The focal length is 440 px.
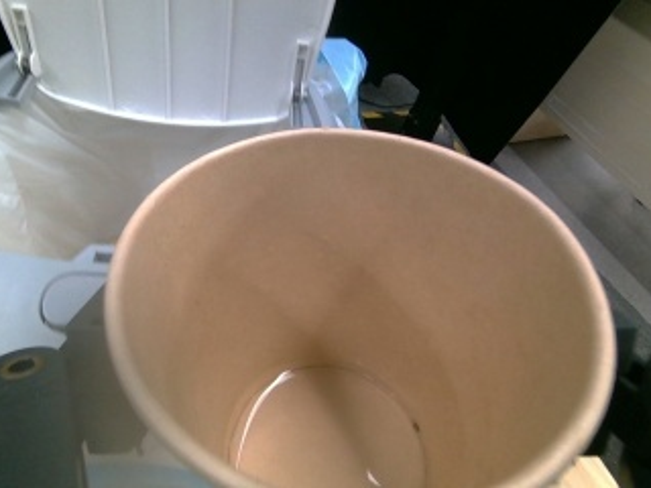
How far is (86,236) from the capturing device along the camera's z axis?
31.9 centimetres

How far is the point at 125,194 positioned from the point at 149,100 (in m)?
0.100

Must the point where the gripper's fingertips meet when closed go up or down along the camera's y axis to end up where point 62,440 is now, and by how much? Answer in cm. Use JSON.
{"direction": "down", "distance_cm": 1.7}

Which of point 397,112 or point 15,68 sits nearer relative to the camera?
point 15,68

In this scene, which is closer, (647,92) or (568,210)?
(647,92)

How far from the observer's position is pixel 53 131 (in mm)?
245

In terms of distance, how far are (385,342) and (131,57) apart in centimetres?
20.2

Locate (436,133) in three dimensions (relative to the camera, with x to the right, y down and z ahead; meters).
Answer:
(0.429, -0.435, 1.774)

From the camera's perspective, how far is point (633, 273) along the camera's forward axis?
1.580 m

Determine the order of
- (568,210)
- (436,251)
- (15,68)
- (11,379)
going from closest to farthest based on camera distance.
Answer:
(11,379), (436,251), (15,68), (568,210)

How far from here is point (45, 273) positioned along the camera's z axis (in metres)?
0.144

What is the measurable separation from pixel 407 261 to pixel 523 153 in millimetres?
1986

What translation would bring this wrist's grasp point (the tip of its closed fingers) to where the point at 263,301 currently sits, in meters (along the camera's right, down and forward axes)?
(-0.017, 0.011, 0.019)

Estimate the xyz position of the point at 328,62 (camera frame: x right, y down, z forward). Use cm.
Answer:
(0.1, -10.7, 26.0)

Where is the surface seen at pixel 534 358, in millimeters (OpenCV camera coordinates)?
(38, 21, 84)

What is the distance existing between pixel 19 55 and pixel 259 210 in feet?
0.672

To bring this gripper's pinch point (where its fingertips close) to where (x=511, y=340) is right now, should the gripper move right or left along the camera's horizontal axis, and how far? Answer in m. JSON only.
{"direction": "right", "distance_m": 0.038}

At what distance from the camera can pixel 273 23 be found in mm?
228

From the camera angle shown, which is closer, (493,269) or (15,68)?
(493,269)

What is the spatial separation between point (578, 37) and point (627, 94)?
44.5 cm

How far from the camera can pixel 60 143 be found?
0.252 metres

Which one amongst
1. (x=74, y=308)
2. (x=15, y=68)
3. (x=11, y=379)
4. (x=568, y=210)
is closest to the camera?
(x=11, y=379)

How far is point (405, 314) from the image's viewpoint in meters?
0.132

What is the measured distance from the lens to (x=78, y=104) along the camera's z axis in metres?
0.241

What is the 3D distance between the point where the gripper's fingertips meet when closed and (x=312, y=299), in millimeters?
33

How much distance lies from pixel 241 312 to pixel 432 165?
65mm

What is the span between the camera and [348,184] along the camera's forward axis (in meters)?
0.109
